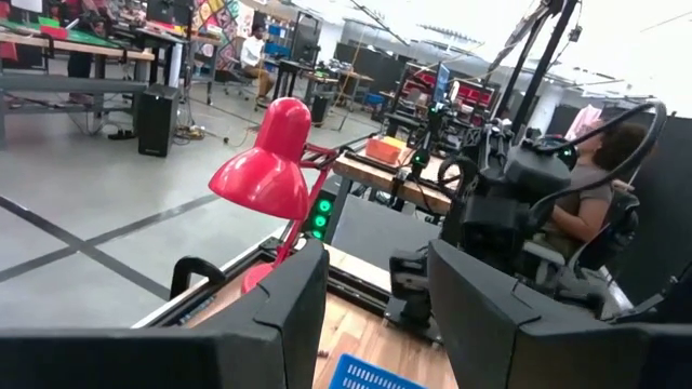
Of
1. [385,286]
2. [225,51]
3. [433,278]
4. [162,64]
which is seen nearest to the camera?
[433,278]

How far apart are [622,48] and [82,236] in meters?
6.15

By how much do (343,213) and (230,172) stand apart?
1428 millimetres

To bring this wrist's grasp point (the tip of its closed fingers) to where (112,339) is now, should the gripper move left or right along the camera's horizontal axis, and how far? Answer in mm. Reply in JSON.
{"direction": "left", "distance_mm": 33}

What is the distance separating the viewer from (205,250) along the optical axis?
227.9 centimetres

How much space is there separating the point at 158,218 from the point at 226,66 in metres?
3.93

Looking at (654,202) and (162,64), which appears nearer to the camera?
(654,202)

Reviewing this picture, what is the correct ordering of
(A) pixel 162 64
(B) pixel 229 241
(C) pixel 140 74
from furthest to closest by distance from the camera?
(A) pixel 162 64
(C) pixel 140 74
(B) pixel 229 241

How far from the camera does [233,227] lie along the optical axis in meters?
2.67

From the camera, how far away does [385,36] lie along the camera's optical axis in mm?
5543

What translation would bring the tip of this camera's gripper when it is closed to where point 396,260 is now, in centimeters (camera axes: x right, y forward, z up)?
(4.3, 27.8, -5.1)

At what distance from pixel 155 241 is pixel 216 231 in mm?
424

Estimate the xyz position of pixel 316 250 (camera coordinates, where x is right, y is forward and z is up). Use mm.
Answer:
(-9, 95, -14)

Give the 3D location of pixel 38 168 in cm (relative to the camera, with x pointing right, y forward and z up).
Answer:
(-233.5, 261.0, 22.1)

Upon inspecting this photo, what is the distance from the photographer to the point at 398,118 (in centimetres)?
315.7

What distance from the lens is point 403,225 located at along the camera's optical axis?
5.568 ft

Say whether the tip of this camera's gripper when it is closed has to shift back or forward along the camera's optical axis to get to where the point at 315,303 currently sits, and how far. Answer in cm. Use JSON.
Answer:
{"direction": "back", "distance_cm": 2.8}

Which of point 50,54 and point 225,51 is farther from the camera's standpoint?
point 225,51

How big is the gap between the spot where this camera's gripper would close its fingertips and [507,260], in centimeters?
27.1

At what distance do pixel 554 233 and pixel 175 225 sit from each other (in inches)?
94.80

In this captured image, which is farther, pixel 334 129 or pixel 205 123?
pixel 334 129

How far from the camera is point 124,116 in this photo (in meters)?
3.80

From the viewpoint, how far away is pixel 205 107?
18.477 ft

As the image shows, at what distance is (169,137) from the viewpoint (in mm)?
3455

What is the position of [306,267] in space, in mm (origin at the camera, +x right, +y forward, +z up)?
(-10, 82, -16)

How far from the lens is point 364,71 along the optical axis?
5.83 metres

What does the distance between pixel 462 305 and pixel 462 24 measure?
588.3 centimetres
